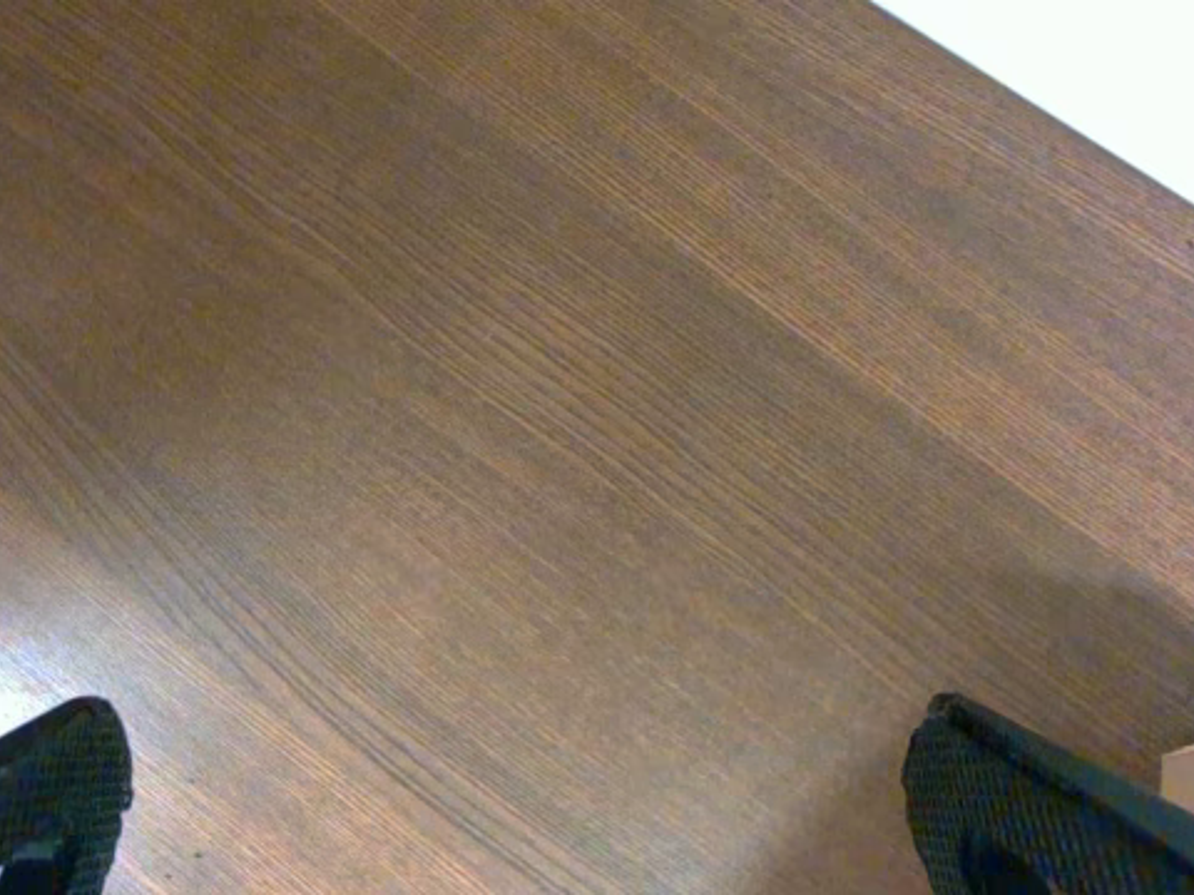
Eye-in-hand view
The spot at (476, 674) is 0.00 meters above the work surface.
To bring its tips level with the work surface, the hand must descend 0.27 meters.
